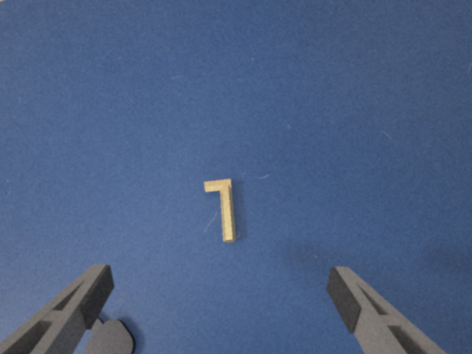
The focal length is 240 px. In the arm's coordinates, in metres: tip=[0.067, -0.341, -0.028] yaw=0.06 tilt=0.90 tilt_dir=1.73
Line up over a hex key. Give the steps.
Hex key: pixel (225, 207)
Going straight down, the gripper lands at: (231, 292)
Gap right in the image: about -0.002 m
Gap up in the image: about 0.046 m
Image right, in the arm's axes = (cos(yaw), sin(yaw)) = (cos(0.06), sin(0.06)) = (0.998, 0.060)
Image up, in the arm's axes = (-sin(yaw), cos(yaw)) = (-0.060, 0.998)
Move = gap right * image right + gap up * image up = -0.002 * (0.998, 0.060) + 0.046 * (-0.060, 0.998) = (-0.005, 0.046) m
Target = tip + move = (0.067, -0.341) + (-0.005, 0.046) = (0.062, -0.295) m
Distance to move = sqrt((-0.005)^2 + 0.046^2) = 0.046 m
Lined up before moving (within 0.02 m)? 0.046 >= 0.02, so no
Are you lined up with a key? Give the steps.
Key: pixel (108, 347)
Going straight down, the gripper lands at: (231, 292)
Gap right in the image: about -0.061 m
Gap up in the image: about -0.025 m
Image right, in the arm's axes = (cos(yaw), sin(yaw)) = (cos(0.06), sin(0.06)) = (0.998, 0.060)
Image up, in the arm's axes = (-sin(yaw), cos(yaw)) = (-0.060, 0.998)
Move = gap right * image right + gap up * image up = -0.061 * (0.998, 0.060) + (-0.025) * (-0.060, 0.998) = (-0.059, -0.029) m
Target = tip + move = (0.067, -0.341) + (-0.059, -0.029) = (0.008, -0.370) m
Distance to move = sqrt((-0.059)^2 + (-0.029)^2) = 0.066 m
Lined up (within 0.02 m)? 0.066 >= 0.02, so no
